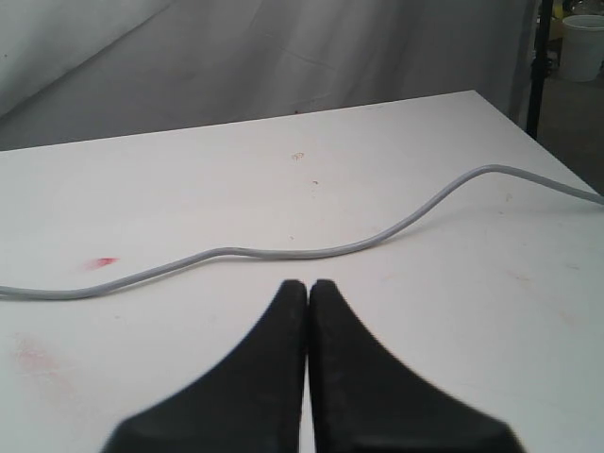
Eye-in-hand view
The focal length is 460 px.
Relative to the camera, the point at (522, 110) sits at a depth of 42 in.
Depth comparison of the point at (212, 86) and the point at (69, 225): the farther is the point at (212, 86).
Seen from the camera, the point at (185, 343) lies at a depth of 14 in.
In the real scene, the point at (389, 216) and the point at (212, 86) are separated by 24 in, point to point.
